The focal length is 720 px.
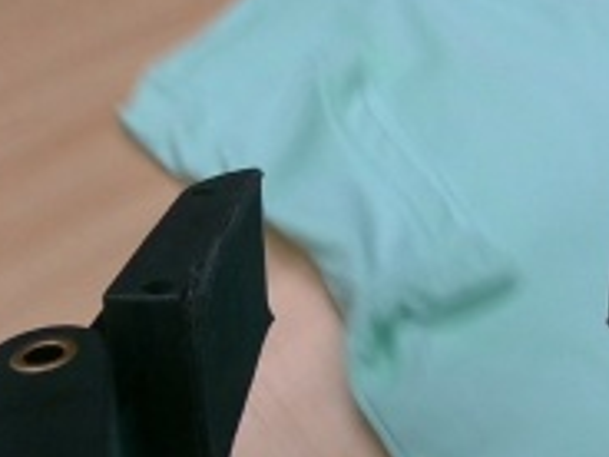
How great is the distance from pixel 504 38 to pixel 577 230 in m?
0.096

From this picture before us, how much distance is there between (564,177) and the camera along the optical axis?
235 millimetres

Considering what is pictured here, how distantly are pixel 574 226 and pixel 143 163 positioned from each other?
0.148 metres

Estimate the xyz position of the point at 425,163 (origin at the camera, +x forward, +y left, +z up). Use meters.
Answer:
(0.245, -0.042, 0.022)

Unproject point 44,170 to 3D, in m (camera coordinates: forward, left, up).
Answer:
(0.261, 0.089, 0.020)

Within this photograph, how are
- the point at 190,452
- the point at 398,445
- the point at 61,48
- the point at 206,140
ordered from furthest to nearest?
the point at 61,48 > the point at 206,140 > the point at 398,445 > the point at 190,452

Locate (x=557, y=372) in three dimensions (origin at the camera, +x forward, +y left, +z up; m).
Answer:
(0.195, -0.071, -0.040)

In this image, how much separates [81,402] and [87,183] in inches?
7.83

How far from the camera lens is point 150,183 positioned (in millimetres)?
252

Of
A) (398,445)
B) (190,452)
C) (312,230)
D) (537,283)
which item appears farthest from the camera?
(312,230)

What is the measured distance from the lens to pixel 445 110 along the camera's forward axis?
0.258 meters

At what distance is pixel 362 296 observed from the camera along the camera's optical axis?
217 millimetres

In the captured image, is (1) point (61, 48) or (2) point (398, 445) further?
(1) point (61, 48)

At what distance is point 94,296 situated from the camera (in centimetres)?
22.8

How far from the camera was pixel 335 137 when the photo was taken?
25.6 centimetres

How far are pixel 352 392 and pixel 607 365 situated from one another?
72mm

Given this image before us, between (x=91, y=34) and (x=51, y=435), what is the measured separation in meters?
0.266

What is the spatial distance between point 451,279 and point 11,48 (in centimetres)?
20.3

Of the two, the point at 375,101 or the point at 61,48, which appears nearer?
the point at 375,101

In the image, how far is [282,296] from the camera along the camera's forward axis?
0.221 m

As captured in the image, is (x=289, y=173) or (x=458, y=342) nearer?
(x=458, y=342)

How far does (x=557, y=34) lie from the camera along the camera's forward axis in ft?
0.909

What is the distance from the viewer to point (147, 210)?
245mm
